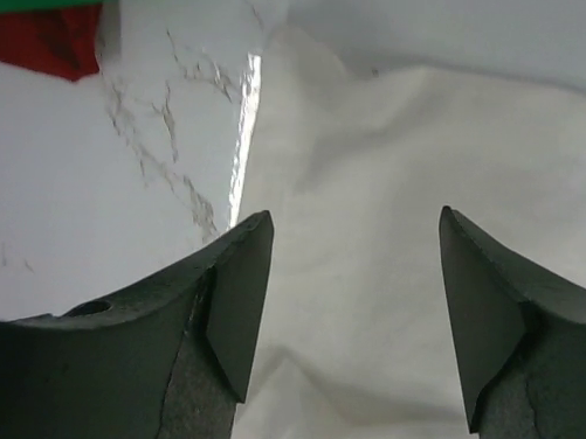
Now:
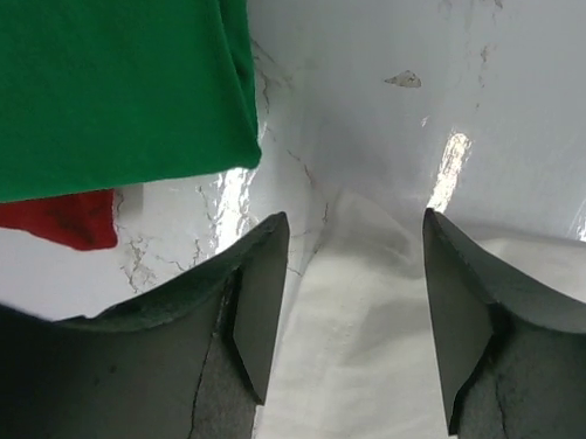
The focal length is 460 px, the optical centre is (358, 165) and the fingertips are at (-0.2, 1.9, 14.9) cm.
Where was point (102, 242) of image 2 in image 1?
[87, 67]
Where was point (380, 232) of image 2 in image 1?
[322, 66]
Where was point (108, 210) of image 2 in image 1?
[89, 33]
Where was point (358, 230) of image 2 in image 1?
[301, 62]
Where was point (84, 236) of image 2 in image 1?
[71, 61]
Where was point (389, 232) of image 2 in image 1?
[330, 66]
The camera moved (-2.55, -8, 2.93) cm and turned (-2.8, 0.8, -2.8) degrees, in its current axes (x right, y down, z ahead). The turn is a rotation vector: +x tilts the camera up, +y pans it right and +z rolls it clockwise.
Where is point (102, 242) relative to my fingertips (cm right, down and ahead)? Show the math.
Match in image 1: (87, 67)
Lens distortion: small
Corrected for the turn = (87, 67) rotated by (2.8, -0.8, 2.8) degrees = (81, 29)
Disparity in y = 29 - 242 = -213 px
Pixels from centre = 29 - 165 = -136 px
Depth = (focal length × move down - pixels from centre × move ahead) / disparity = (460 × (-8) - (-136) × 2.93) / (-213) = (-3680 - (-398.48)) / (-213) = -3281.52 / (-213) = 15.4 cm
Right of the camera = (x - centre x) × depth / focal length = (102 - 358) × 15.4 / 460 = -8.6 cm
Down from the camera = (y - centre y) × depth / focal length = (242 - 165) × 15.4 / 460 = 2.6 cm
Offset = (right, down, depth) - fingertips = (-8.6, 2.6, 15.4) - (-0.2, 1.9, 14.9) = (-8.4, 0.7, 0.5) cm
Between the fingers? no
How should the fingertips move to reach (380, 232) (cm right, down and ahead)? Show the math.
Match in image 1: (322, 66)
Lens distortion: small
Corrected for the turn = (322, 66) rotated by (2.8, -0.8, 2.8) degrees = (321, 40)
Disparity in y = 40 - 232 = -192 px
Pixels from centre = 40 - 165 = -125 px
Depth = (focal length × move down - pixels from centre × move ahead) / disparity = (460 × (-8) - (-125) × 2.93) / (-192) = (-3680 - (-366.25)) / (-192) = -3313.75 / (-192) = 17.3 cm
Right of the camera = (x - centre x) × depth / focal length = (380 - 358) × 17.3 / 460 = 0.8 cm
Down from the camera = (y - centre y) × depth / focal length = (232 - 165) × 17.3 / 460 = 2.5 cm
Offset = (right, down, depth) - fingertips = (0.8, 2.5, 17.3) - (-0.2, 1.9, 14.9) = (1.0, 0.6, 2.4) cm
Between the fingers? no
